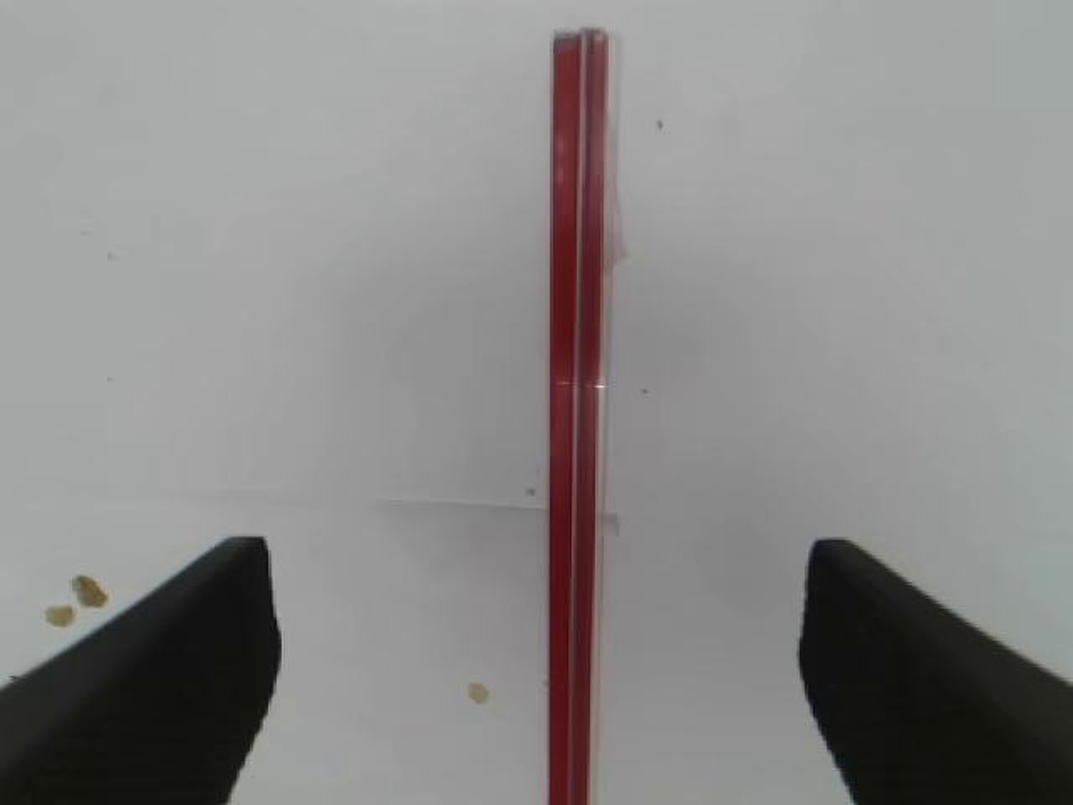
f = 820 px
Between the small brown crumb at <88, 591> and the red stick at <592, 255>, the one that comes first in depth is the red stick.
